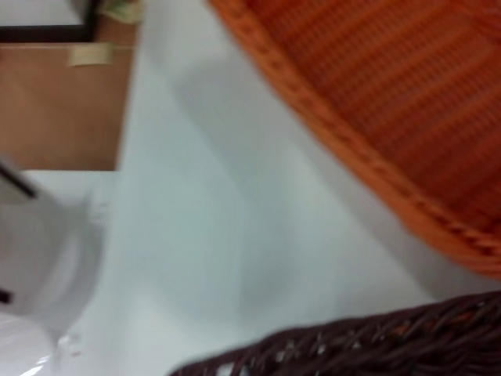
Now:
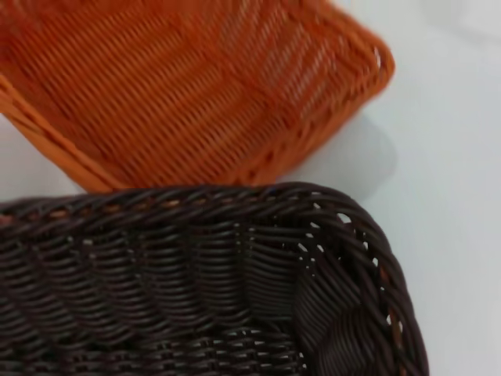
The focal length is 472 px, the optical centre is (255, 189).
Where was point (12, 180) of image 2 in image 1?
[247, 118]
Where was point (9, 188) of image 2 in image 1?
[242, 126]
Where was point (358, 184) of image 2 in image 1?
out of view
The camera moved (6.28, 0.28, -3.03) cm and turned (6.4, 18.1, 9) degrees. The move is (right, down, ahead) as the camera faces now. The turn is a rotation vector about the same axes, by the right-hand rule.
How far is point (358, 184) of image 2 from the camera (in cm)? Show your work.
Same point in image 1: out of view, so can't triangulate
Estimated depth ≈ 38.3 cm
